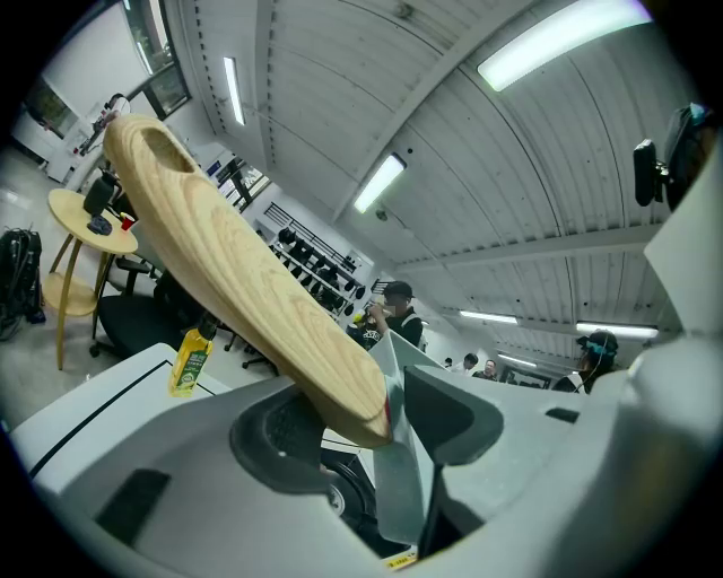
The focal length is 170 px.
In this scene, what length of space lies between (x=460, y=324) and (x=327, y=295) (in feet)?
13.60

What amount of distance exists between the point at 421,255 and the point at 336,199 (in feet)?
6.52

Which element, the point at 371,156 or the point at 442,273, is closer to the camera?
the point at 371,156

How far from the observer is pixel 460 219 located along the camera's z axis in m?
1.93

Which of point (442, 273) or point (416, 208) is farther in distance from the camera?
point (442, 273)

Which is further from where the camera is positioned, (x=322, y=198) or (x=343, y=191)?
(x=322, y=198)

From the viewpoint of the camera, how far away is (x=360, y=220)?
10.903 feet

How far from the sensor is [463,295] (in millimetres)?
3427

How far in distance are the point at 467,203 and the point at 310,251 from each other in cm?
245.3

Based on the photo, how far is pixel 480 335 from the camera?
4.40 m

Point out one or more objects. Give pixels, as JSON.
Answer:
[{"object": "pan wall", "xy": [398, 453]}, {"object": "handle", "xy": [238, 272]}]

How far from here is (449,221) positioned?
207.4cm

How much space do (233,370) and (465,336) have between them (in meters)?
5.43

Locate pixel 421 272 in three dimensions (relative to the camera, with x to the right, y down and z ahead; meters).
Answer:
(1.304, -0.301, 3.721)

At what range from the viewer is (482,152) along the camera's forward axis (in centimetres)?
109.8

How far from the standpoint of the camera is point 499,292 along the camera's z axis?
2.60 meters

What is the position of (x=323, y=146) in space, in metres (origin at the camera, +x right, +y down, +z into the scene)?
(-0.572, -1.989, 1.990)

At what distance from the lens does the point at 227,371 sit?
1.27 m
